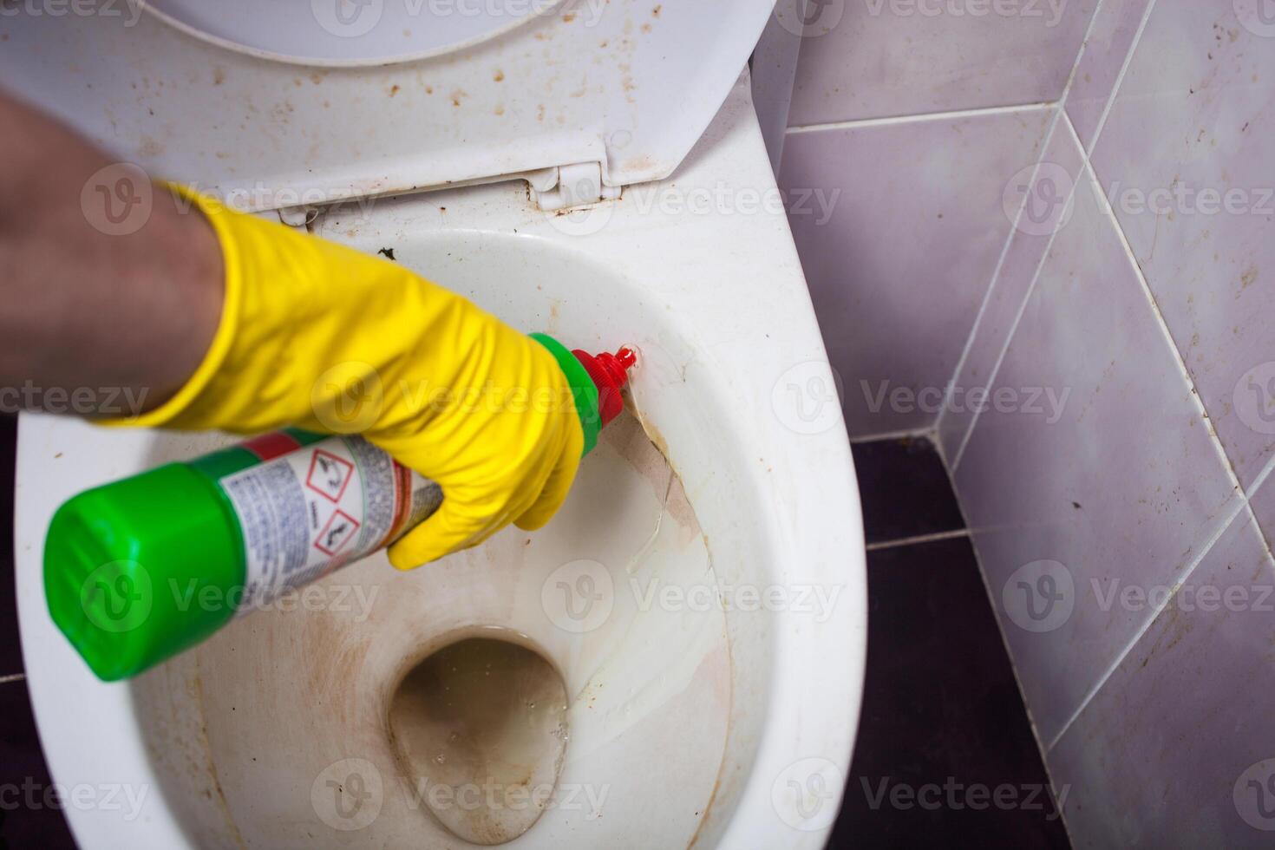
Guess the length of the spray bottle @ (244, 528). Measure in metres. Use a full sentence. In the real world, the longest dimension of the spray bottle @ (244, 528) is about 0.248 metres.
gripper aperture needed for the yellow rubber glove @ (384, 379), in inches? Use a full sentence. For the yellow rubber glove @ (384, 379), the width is 4.4 inches.
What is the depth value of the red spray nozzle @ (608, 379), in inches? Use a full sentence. The distance between the lens and the red spray nozzle @ (608, 379) is 25.1 inches.
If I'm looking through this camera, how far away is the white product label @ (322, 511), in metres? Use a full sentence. The z-distance from the camera to the white product label @ (322, 511) is 0.517 metres.
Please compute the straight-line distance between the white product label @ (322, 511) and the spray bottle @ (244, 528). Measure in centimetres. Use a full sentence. As the crow flies, the white product label @ (322, 511) to the spray bottle @ (244, 528) is 3.3 centimetres.
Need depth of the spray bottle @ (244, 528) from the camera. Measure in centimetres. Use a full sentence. The distance between the lens and the spray bottle @ (244, 528) is 49.6 centimetres.
